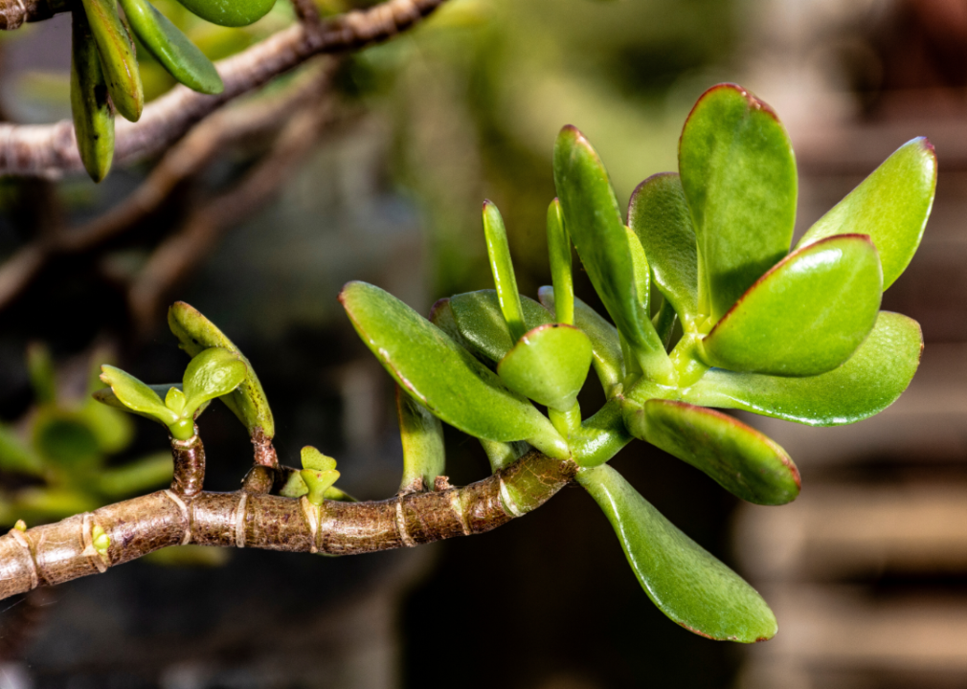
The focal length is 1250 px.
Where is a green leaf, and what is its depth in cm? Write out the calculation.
Location: (604, 245)
Endpoints: (562, 129), (657, 379)
Size in the image = sqrt((657 - 562)^2 + (379 - 129)^2) = 267 px
Actual size ≈ 3.8 cm
Depth = focal length * actual size / size in the image = 1250 * 3.8 / 267 = 17.8 cm
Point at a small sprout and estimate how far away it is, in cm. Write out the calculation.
Location: (176, 401)
Endpoints: (95, 397), (246, 374)
Size in the image = sqrt((246 - 95)^2 + (397 - 374)^2) = 153 px
Actual size ≈ 2.3 cm
Depth = focal length * actual size / size in the image = 1250 * 2.3 / 153 = 18.8 cm
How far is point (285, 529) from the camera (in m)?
0.192
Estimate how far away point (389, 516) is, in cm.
19.4
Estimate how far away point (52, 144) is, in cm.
26.2
